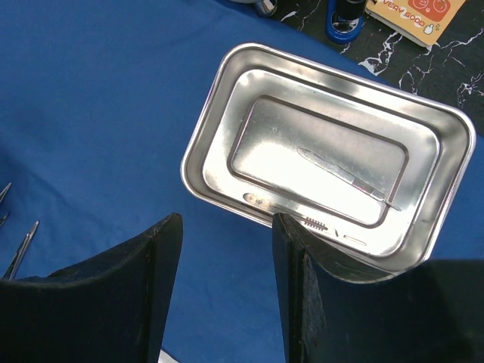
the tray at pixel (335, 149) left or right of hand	right
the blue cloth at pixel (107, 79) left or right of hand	left
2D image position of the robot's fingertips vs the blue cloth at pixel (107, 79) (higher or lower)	lower
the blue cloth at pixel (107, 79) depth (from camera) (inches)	13.8
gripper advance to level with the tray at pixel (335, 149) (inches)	5.6
